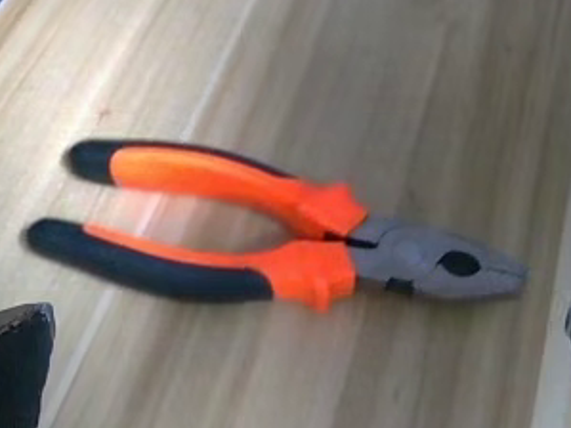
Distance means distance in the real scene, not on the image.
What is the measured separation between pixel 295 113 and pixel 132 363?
115 mm

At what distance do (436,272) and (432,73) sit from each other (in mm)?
103

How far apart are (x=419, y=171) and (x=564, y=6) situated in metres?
0.112

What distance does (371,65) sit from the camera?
307 millimetres

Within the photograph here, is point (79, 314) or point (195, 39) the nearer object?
point (79, 314)

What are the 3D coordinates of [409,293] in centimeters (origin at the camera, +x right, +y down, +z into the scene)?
(3.9, 2.5, 23.9)

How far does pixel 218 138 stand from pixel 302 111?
3.4 cm

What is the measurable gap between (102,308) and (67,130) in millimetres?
76

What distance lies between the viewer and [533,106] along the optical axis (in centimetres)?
30.2

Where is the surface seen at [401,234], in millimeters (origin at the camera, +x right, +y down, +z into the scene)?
(36, 7, 243)

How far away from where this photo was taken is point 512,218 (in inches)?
10.77

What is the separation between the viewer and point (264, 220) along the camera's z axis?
264mm

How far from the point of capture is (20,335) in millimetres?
90

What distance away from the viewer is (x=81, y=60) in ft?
0.986

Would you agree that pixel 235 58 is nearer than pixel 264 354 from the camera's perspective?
No

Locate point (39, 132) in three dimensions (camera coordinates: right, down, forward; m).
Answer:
(-0.093, -0.031, 0.281)

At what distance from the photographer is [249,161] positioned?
25.6 cm

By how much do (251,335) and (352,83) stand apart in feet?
0.374

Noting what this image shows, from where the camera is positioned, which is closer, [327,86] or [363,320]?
[363,320]

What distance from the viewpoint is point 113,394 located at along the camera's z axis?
23.1 centimetres

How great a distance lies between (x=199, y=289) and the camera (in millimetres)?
233
